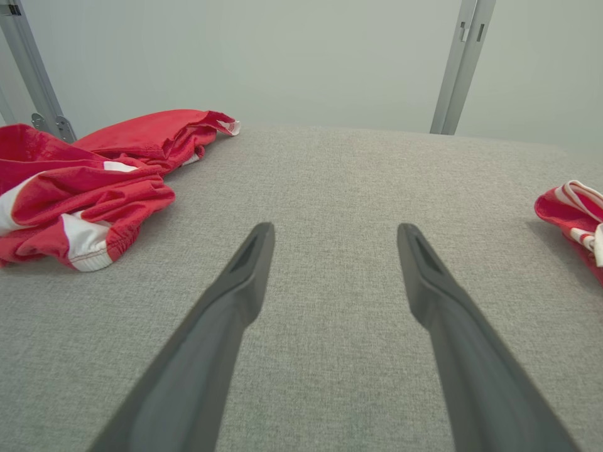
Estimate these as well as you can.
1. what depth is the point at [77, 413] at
Around 0.167 m.
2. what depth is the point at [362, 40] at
Around 0.654 m.
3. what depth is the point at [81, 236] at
Around 0.218 m.
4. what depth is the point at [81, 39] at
Around 0.708 m.
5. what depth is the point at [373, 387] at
Around 0.172 m.
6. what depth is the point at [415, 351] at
Around 0.184 m.
